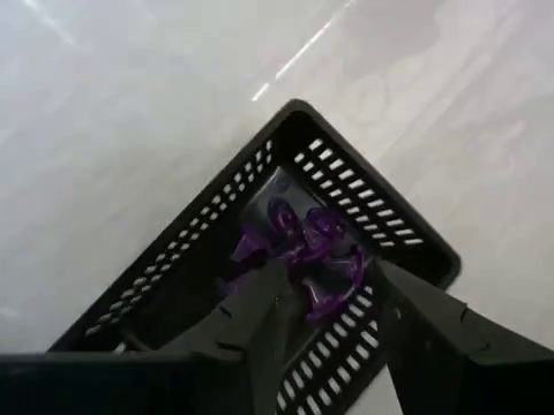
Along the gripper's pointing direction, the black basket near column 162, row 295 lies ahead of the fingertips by 7.6 centimetres.
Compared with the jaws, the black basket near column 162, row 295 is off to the left.
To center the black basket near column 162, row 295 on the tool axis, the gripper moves 8.3 centimetres left and 5.6 centimetres down.
